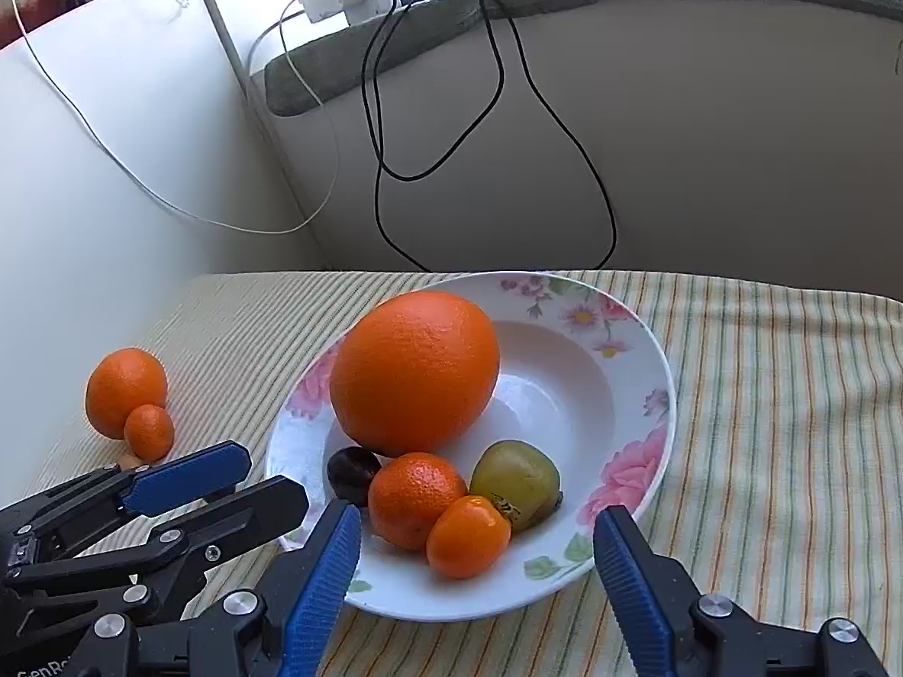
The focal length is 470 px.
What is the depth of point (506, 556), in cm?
15.2
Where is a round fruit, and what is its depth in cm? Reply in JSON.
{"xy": [514, 483], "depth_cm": 15.8}
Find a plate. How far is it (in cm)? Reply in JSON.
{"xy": [630, 336], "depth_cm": 18.9}
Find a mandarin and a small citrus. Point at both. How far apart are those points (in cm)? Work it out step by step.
Mandarin: pixel (415, 500), depth ≈ 15.6 cm
Small citrus: pixel (467, 536), depth ≈ 14.1 cm
Offset in the image plane ≈ 1.9 cm
Depth offset = 15.6 - 14.1 = 1.5 cm
Straight-line distance = sqrt(offset in the image plane^2 + depth offset^2) = sqrt(1.9^2 + 1.5^2) = 2.4 cm
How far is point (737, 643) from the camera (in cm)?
5.9
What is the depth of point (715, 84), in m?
0.288
